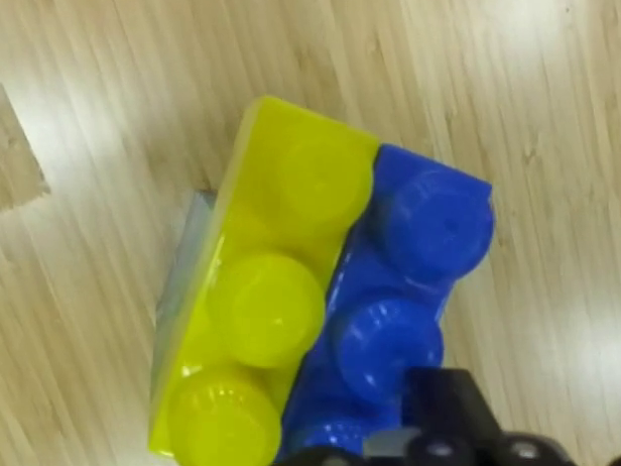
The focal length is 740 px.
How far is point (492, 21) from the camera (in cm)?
34.7
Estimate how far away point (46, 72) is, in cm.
31.8
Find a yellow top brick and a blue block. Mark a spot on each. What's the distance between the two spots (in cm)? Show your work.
Yellow top brick: pixel (294, 193), depth ≈ 16.8 cm
Blue block: pixel (419, 238), depth ≈ 16.9 cm
Difference across the image ≈ 3.0 cm
Depth difference = 16.9 − 16.8 = 0.1 cm
Distance = √(difference across the image² + depth difference²) = √(3.0² + 0.1²) = 3.0 cm
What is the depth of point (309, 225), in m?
0.172
